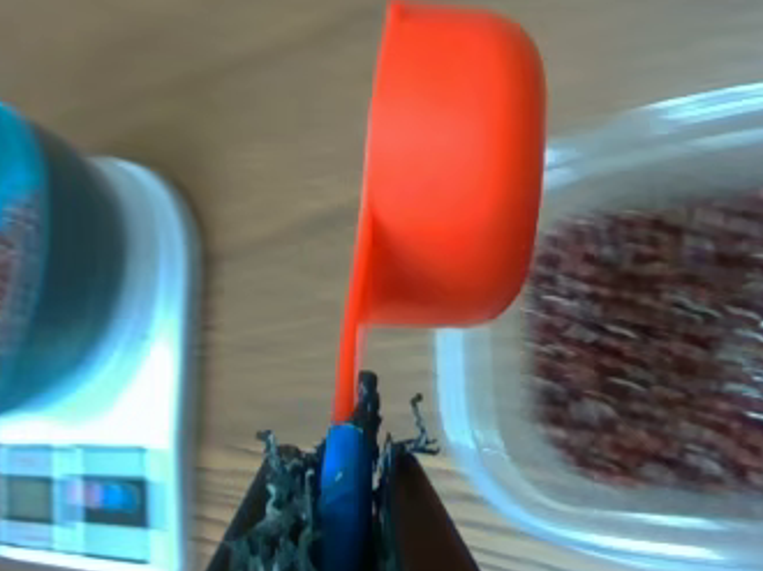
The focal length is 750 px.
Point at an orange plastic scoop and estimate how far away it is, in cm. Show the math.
Location: (456, 116)
Edges: (362, 210), (534, 232)
Apparent span = √((534 − 362)² + (232 − 210)²) = 173 px
True span ≈ 3.0 cm
Depth = focal length × true span ÷ apparent span = 750 × 3.0 ÷ 173 = 13.0 cm
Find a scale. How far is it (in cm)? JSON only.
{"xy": [82, 456], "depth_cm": 39.5}
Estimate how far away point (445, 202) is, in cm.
12.0
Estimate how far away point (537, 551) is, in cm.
27.2
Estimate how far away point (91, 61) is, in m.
0.520
